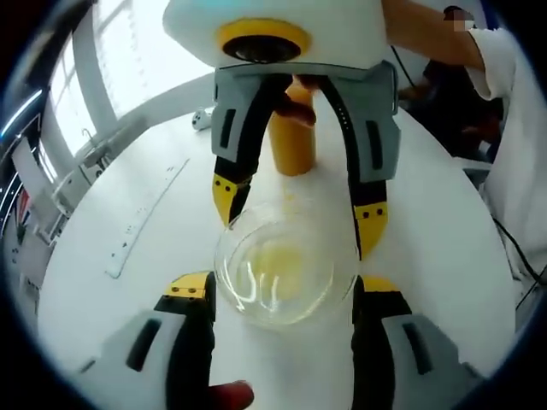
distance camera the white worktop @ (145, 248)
Relative to the camera, the white worktop @ (145, 248) sits at a depth of 213 mm.
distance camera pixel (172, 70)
Relative to the camera, pixel (172, 70) sits at a depth of 903 mm.
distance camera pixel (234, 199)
Relative to the camera, pixel (234, 199) sits at a depth of 136 mm.
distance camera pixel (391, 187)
Relative to the camera, pixel (391, 187) sits at a depth of 224 mm.
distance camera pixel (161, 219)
Relative to the camera, pixel (161, 219) sits at a depth of 249 mm.
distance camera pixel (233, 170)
Relative to the camera, pixel (233, 170) sits at a depth of 121 mm.
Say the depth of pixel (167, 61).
Pixel (167, 61) appears at a camera distance of 843 mm.
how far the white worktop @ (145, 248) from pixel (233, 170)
distance from the white worktop @ (145, 248) to pixel (233, 170) is roughly 218 mm
